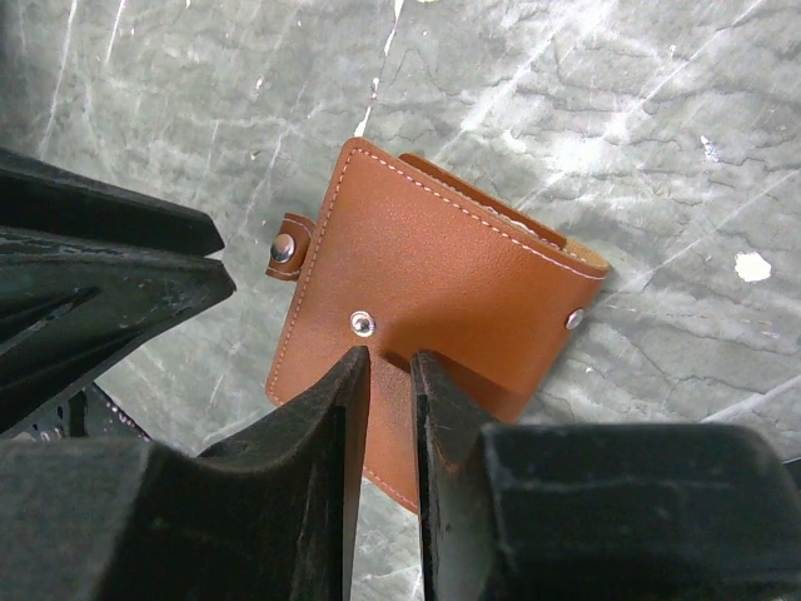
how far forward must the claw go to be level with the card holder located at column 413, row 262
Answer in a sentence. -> The fingertips would come level with the card holder located at column 413, row 262 after a forward move of 1.5 cm.
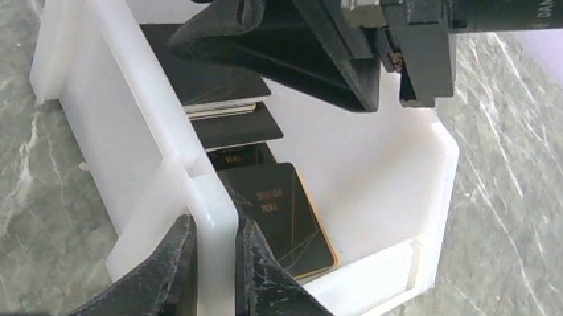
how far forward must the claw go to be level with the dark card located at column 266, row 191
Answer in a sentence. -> The fingertips would come level with the dark card located at column 266, row 191 after a forward move of 6.0 cm.
